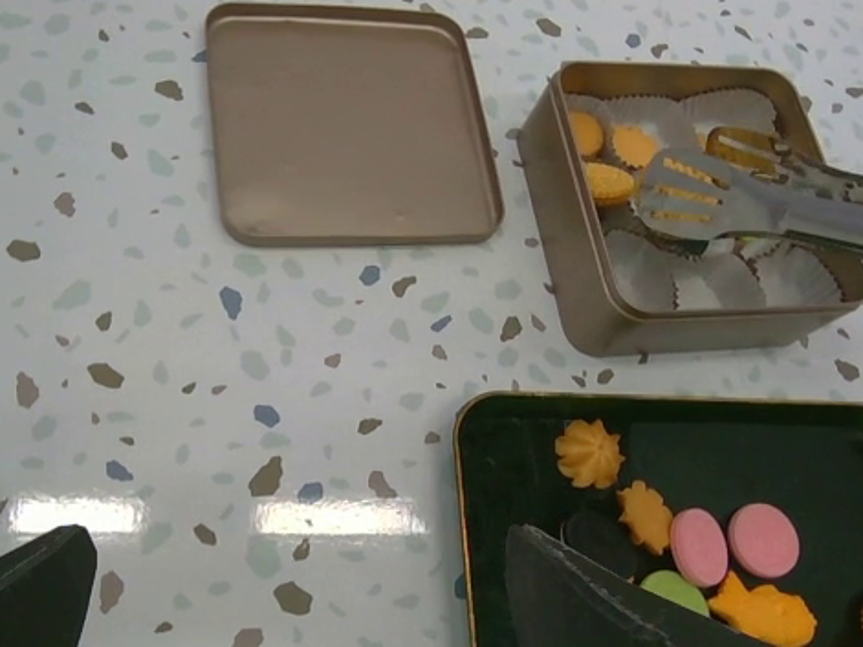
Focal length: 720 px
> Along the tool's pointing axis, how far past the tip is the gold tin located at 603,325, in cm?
~24.6 cm.
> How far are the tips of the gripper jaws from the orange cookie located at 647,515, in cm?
~31.9 cm.
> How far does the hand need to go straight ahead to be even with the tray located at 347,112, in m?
~0.397 m.
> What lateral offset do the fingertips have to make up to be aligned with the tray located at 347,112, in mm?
Right by 19 mm.
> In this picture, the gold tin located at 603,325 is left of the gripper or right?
Right.
